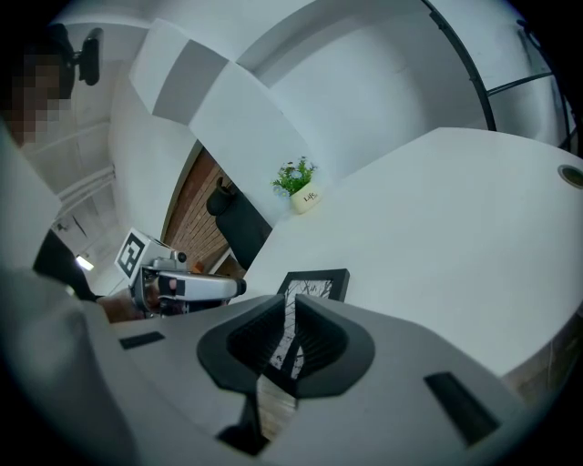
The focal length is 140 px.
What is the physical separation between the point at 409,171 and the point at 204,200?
127.9 centimetres

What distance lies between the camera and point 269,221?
74.2cm

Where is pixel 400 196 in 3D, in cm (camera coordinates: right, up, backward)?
(20.7, 6.3, -21.8)

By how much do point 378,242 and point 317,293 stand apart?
0.373ft

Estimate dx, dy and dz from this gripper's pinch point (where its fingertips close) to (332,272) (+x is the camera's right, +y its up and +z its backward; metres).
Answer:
(0.064, -0.007, -0.076)

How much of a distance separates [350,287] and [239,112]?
699 mm

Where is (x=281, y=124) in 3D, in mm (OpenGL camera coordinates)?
(-37, 405, -455)

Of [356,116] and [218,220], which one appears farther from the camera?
[218,220]

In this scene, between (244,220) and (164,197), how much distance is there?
35.90 inches

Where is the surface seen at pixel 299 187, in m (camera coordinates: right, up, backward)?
(0.028, 0.141, -0.445)

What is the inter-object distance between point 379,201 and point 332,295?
0.694 feet

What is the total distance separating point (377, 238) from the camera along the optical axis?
18.7 centimetres

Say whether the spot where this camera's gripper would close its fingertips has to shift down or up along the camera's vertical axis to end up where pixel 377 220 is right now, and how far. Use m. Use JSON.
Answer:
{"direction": "up", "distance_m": 0.068}

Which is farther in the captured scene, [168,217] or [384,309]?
[168,217]

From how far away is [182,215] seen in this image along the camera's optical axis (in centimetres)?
122.7

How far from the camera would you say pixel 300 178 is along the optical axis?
431 millimetres

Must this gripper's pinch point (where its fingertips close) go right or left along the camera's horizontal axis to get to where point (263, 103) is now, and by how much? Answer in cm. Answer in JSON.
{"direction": "left", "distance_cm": 9.7}

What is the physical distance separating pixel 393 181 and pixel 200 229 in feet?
5.025

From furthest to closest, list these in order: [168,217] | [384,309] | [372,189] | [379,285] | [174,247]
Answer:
1. [174,247]
2. [168,217]
3. [372,189]
4. [379,285]
5. [384,309]

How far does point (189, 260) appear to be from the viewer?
177.5cm

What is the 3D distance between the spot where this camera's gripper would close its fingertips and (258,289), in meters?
0.204

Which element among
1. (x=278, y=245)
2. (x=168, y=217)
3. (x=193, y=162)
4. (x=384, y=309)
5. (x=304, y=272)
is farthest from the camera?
(x=168, y=217)

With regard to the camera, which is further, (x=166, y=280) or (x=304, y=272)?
(x=304, y=272)

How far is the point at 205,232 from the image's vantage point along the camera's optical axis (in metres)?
1.269

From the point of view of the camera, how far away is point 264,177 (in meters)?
0.600

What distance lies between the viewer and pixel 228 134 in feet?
1.709

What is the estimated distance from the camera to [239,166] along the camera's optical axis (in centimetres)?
60.1
